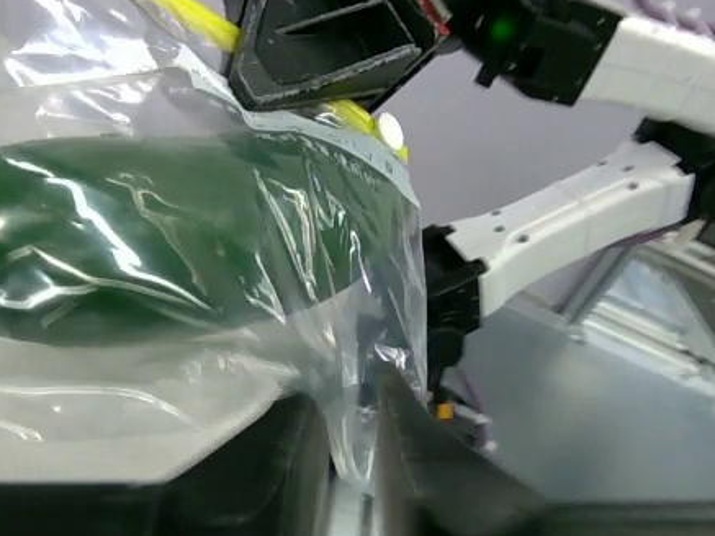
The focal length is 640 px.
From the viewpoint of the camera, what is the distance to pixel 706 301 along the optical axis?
119.9 cm

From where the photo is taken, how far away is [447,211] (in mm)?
814

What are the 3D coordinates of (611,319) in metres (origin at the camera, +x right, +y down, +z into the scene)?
(0.360, 0.073, 0.910)

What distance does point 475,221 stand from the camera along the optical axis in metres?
0.50

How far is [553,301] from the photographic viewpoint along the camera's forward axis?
851mm

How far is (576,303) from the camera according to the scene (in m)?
0.84

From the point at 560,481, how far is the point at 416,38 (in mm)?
454

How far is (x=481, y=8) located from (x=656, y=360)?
675 mm

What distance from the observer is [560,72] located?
360 millimetres

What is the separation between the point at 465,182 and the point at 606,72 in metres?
0.41

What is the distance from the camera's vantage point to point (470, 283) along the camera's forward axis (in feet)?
1.50

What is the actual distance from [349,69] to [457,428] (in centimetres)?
41.2

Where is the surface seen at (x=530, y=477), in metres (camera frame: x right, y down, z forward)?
(0.151, 0.183, 0.551)

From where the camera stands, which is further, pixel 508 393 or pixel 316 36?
pixel 508 393

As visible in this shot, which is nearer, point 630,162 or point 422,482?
point 422,482

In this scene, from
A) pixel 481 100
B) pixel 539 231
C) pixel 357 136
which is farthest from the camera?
pixel 481 100

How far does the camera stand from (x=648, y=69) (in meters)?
0.40
